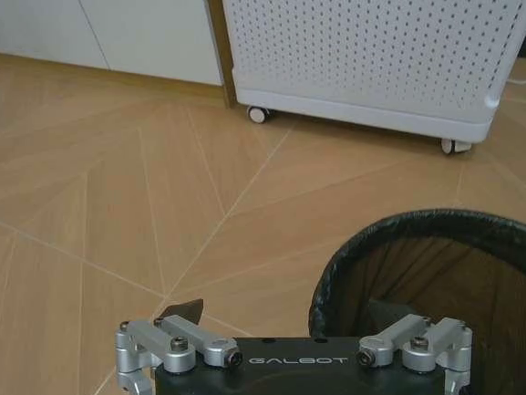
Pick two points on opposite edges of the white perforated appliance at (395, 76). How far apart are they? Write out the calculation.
Real size ≈ 56.3 cm
Opposite edges: (234, 76), (507, 76)
Size in the image = 507 - 234 = 273 px
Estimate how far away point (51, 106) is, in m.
1.167
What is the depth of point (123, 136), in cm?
101.0
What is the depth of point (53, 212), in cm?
84.1
